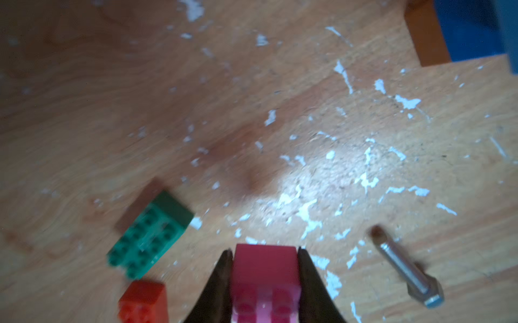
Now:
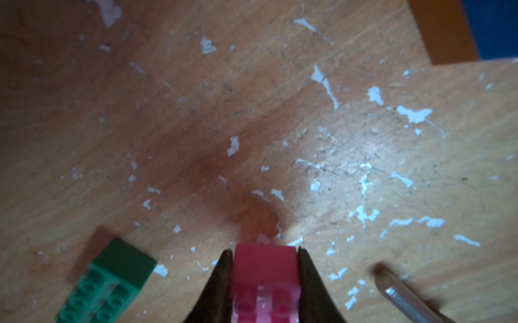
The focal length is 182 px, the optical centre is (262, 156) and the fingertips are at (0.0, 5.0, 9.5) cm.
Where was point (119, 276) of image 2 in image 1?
[171, 216]
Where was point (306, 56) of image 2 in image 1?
[332, 53]
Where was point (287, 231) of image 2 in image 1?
[305, 193]
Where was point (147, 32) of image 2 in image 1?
[219, 27]
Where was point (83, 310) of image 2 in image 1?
[135, 245]
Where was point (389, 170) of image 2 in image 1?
[387, 145]
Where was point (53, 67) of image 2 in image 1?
[144, 47]
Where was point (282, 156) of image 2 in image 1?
[307, 129]
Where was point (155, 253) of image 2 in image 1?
[194, 206]
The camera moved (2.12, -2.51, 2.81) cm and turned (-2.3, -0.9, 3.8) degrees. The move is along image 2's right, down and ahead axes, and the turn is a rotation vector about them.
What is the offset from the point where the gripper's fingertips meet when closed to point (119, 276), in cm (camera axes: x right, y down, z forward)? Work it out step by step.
Match in image 1: (171, 216)
Lens distortion: small
With the camera's turn undone = (171, 216) rotated by (2.3, 0.9, -3.8) degrees = (180, 213)
Shift in y = 213 - 276 = -63 px
Pixels from centre = 213 - 156 = 57 px
Depth = (focal length * move down - pixels from centre * move ahead) / shift = (182 * (-2.51) - 57 * 2.81) / (-63) = (-456.82 - 160.17) / (-63) = -616.99 / (-63) = 9.8 cm
Right of the camera: about -7.7 cm
Down from the camera: about 6.1 cm
From the fingertips = (right, down, depth) - fingertips = (-7.7, 6.1, 9.8) - (0.0, 5.0, 9.5) = (-7.7, 1.1, 0.3) cm
Between the fingers? no
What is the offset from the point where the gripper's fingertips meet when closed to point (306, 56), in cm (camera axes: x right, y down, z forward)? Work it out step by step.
Match in image 1: (332, 53)
Lens distortion: small
With the camera's turn undone = (332, 53) rotated by (2.3, 0.9, -3.8) degrees = (330, 38)
Shift in x = 330 - 306 = 24 px
Pixels from centre = 330 - 262 = 68 px
Depth = (focal length * move right - pixels from centre * move ahead) / shift = (182 * 2.12 - 68 * 2.81) / 24 = (385.84 - 191.08) / 24 = 194.76 / 24 = 8.1 cm
Right of the camera: about 2.0 cm
Down from the camera: about -4.2 cm
From the fingertips = (right, down, depth) - fingertips = (2.0, -4.2, 8.1) - (0.0, 5.0, 9.5) = (2.0, -9.2, -1.4) cm
Between the fingers? no
